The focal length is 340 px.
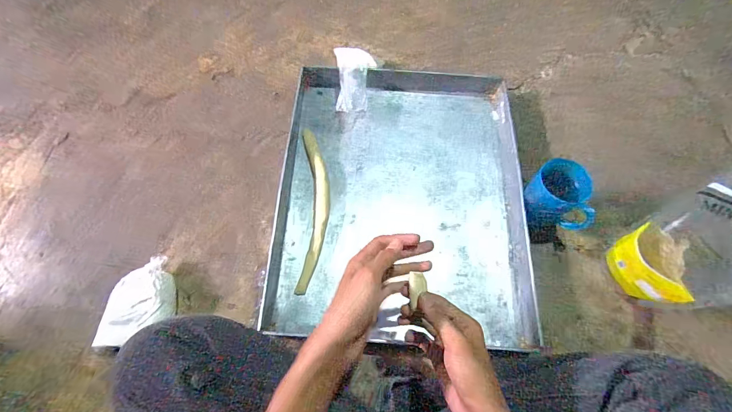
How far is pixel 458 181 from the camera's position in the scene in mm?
644

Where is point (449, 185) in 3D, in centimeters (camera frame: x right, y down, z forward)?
(15.6, -3.9, 64.1)

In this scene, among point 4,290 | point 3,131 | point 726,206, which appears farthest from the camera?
point 3,131

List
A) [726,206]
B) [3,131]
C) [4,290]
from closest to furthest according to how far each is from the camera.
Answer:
[726,206] → [4,290] → [3,131]

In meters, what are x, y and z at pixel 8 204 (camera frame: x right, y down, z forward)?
(-0.614, -0.003, 0.588)

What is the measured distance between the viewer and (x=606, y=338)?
0.538 m

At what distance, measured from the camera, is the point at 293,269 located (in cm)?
57.2

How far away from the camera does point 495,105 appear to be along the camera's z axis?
0.691 m

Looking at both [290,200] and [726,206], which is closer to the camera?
[726,206]

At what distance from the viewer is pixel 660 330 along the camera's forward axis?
0.535m

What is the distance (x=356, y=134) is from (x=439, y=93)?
7.71 inches

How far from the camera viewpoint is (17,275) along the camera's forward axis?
0.542m

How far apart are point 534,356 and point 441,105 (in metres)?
0.478

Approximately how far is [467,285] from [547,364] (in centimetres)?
16.6

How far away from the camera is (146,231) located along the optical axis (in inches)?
23.11

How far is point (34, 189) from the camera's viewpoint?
607 millimetres

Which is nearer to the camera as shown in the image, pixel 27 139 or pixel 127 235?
pixel 127 235

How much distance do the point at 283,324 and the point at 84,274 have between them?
33.3 cm

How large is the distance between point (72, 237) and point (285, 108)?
1.445 ft

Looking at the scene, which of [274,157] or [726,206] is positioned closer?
[726,206]

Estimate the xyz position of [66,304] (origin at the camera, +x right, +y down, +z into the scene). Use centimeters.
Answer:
(-47.0, 15.5, 53.7)

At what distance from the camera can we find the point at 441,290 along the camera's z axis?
572 mm

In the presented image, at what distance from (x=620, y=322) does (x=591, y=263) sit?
3.98 inches
